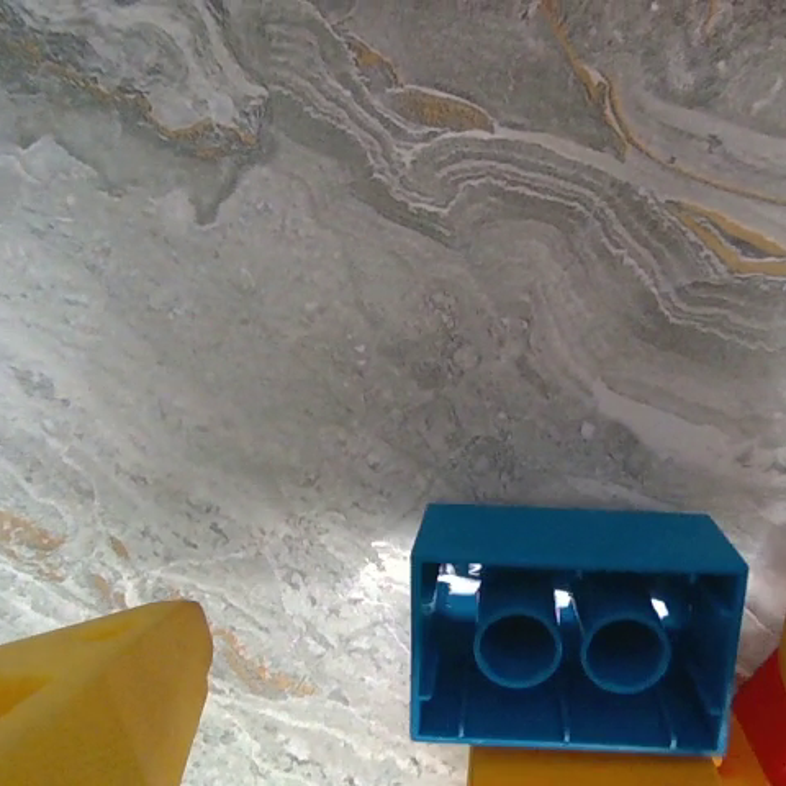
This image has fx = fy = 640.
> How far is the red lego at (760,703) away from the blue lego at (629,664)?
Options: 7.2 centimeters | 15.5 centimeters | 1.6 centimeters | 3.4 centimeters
3.4 centimeters
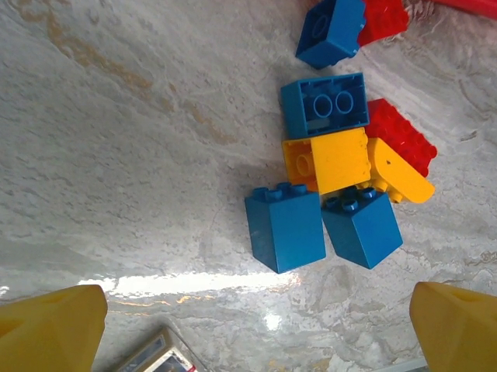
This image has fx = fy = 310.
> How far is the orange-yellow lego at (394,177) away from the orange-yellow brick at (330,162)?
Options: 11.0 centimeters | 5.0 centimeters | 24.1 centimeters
5.0 centimeters
